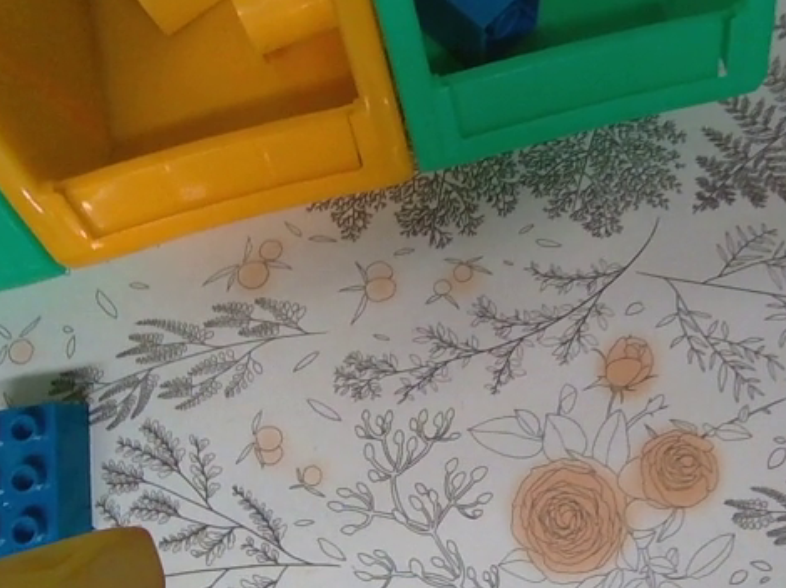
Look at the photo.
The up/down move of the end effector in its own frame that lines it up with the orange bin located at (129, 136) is 1 inch up.
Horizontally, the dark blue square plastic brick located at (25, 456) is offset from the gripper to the left.
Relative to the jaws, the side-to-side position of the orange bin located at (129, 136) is 5 inches left.
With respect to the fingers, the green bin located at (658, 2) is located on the right.
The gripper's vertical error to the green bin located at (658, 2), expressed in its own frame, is 3 inches up.
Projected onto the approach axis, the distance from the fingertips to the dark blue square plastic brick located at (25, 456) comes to 4 inches.
